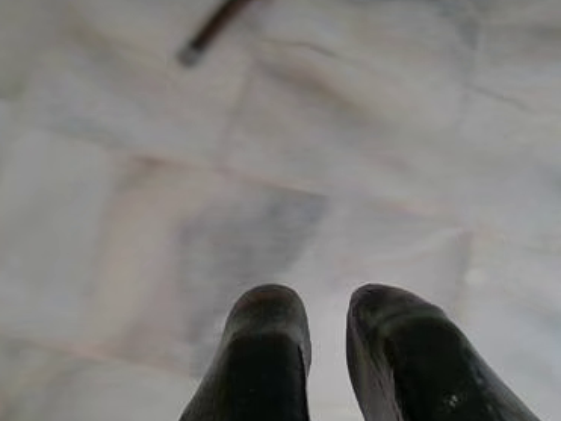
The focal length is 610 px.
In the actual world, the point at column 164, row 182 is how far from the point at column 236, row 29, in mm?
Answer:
240
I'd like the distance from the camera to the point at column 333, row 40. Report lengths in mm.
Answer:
848
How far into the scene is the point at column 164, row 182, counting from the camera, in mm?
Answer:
778
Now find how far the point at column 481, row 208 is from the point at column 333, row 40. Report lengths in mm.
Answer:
301
